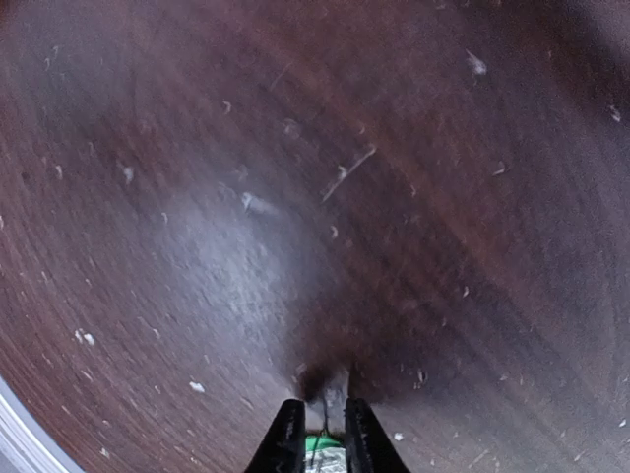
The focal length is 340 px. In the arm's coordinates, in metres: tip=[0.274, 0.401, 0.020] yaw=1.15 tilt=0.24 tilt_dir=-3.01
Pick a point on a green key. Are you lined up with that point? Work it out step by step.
Green key: pixel (323, 446)
Spot straight below the gripper: (326, 400)
Gap right in the picture ~ -0.002 m
Gap up in the picture ~ -0.021 m
Picture right, in the arm's axes = (cos(yaw), sin(yaw)) = (cos(1.15), sin(1.15)) = (0.408, 0.913)
Picture up, in the arm's axes = (-sin(yaw), cos(yaw)) = (-0.913, 0.408)
Move = gap right * picture right + gap up * picture up = -0.002 * (0.408, 0.913) + (-0.021) * (-0.913, 0.408) = (0.018, -0.010) m
Target = tip + move = (0.274, 0.401) + (0.018, -0.010) = (0.292, 0.391) m
Length of the move = sqrt(0.018**2 + (-0.010)**2) = 0.021 m
Lined up (within 0.02 m)? 0.021 >= 0.02, so no
